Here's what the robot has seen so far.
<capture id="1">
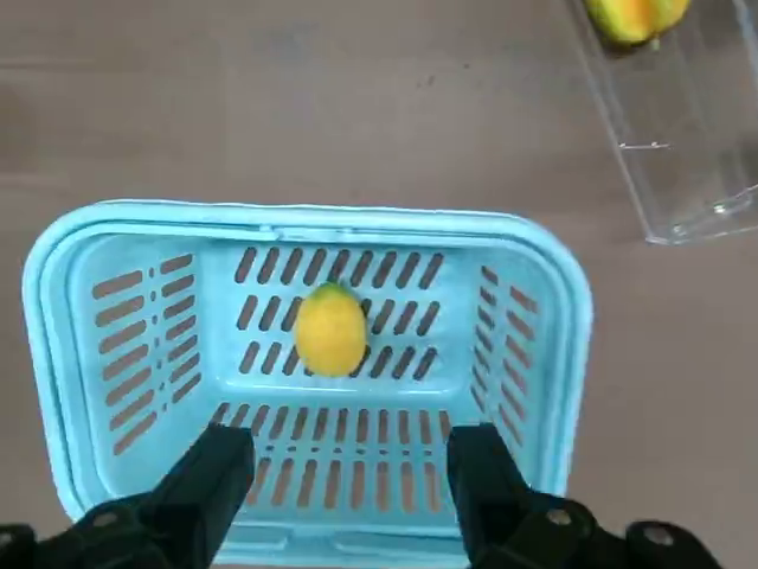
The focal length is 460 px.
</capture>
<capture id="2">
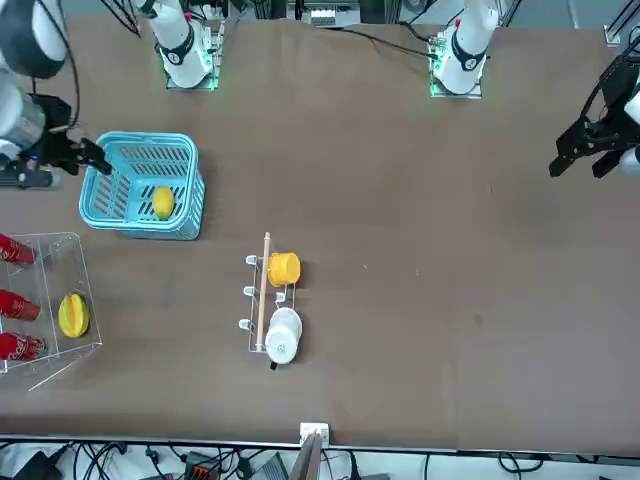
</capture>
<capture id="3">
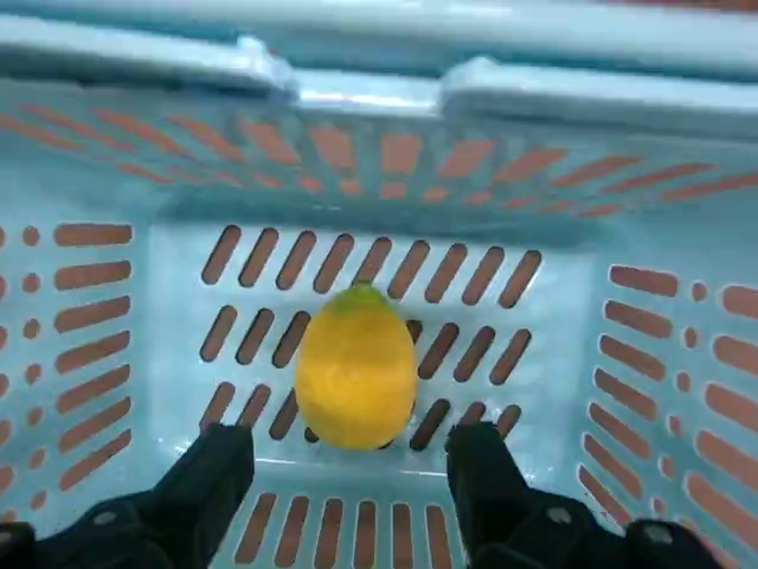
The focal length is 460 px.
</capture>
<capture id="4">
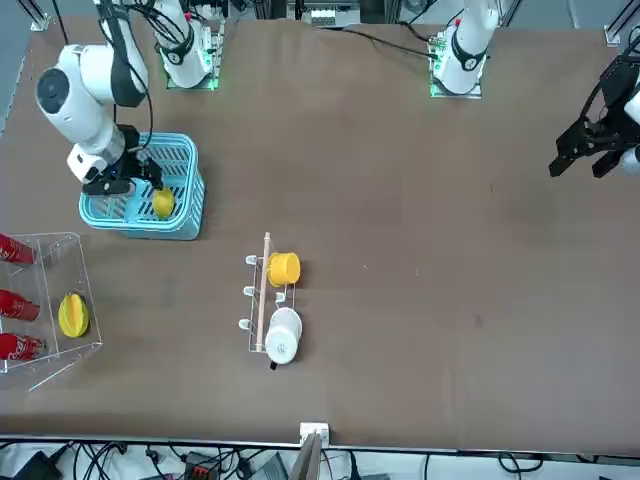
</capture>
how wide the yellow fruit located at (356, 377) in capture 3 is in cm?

6.2

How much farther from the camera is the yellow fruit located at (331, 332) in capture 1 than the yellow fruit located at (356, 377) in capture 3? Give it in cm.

17.1

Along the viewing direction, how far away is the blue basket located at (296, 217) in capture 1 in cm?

24.5

